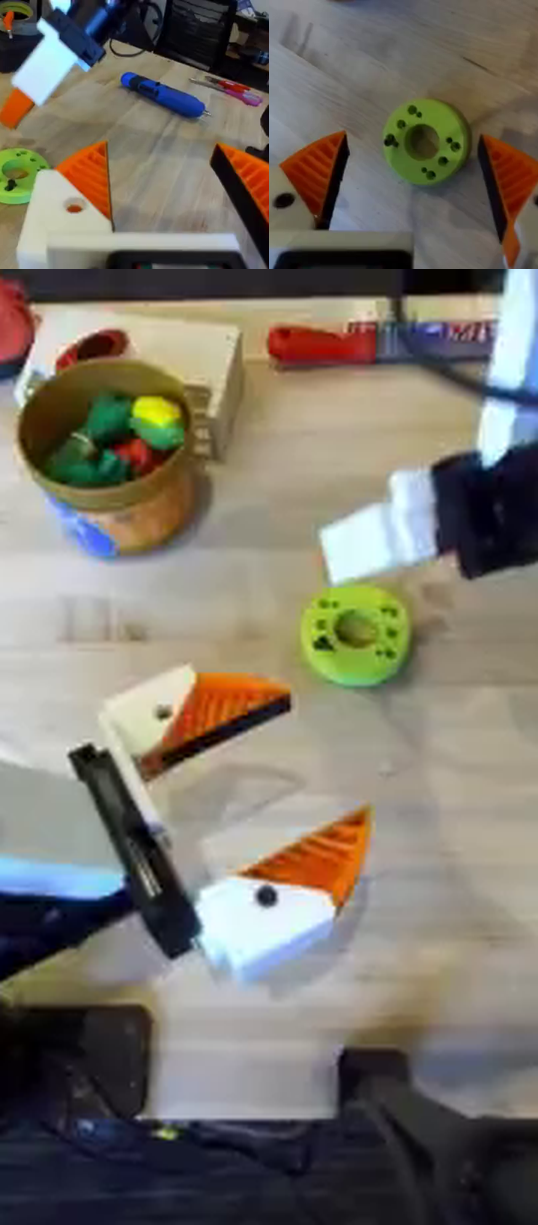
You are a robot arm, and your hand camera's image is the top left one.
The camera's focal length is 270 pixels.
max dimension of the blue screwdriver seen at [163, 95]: 20.6 centimetres
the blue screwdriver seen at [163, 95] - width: 4.5 centimetres
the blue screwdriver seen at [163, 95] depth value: 60.9 centimetres
